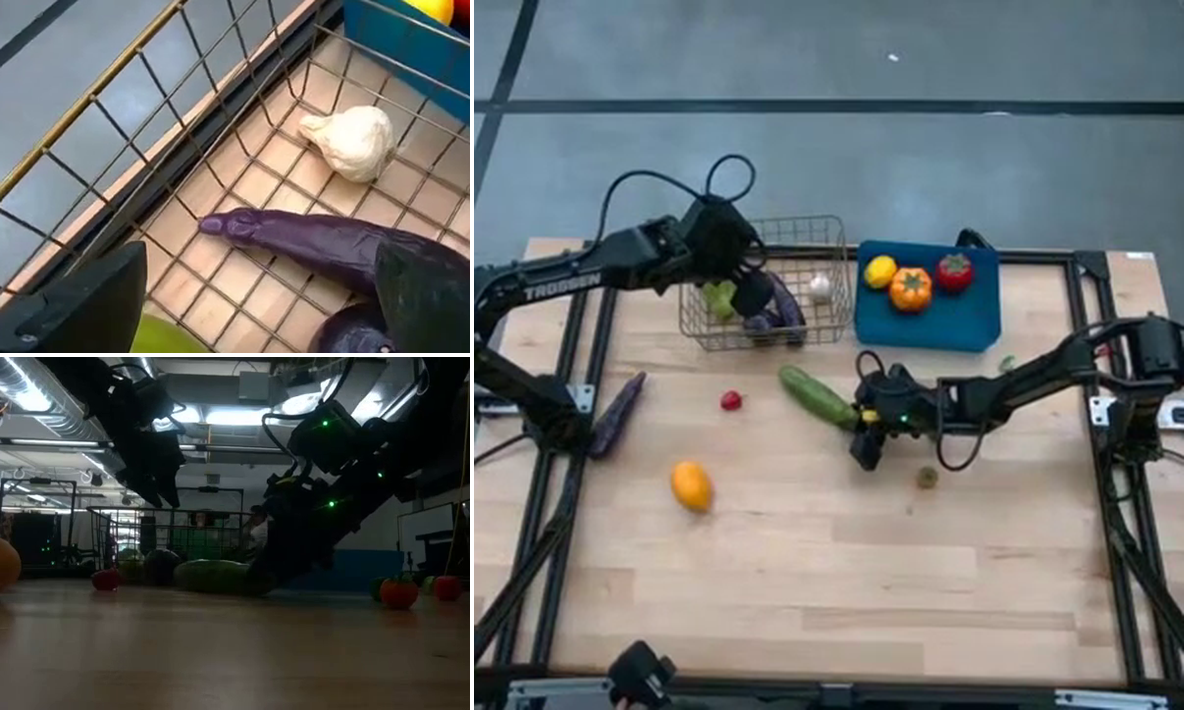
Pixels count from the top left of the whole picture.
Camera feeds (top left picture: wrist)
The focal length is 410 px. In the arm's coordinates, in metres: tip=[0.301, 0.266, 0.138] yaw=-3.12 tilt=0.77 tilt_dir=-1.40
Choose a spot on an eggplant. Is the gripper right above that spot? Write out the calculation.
Eggplant: at (325, 241)
Spot straight below the gripper: (281, 318)
Offset right in the picture ≈ 0.026 m
Offset up in the picture ≈ 0.035 m
Picture right, in the arm's axes = (cos(yaw), sin(yaw)) = (cos(-3.12), sin(-3.12)) = (-1.000, -0.022)
Picture up, in the arm's axes = (-sin(yaw), cos(yaw)) = (0.022, -1.000)
Move = offset right × picture right + offset up × picture up = 0.026 × (-1.000, -0.022) + 0.035 × (0.022, -1.000) = (-0.025, -0.036) m
Target = tip + move = (0.301, 0.266) + (-0.025, -0.036) = (0.276, 0.230) m
Distance to move = √((-0.025)² + (-0.036)²) = 0.044 m
Lined up (within 0.02 m)? 0.044 ≥ 0.02, so no
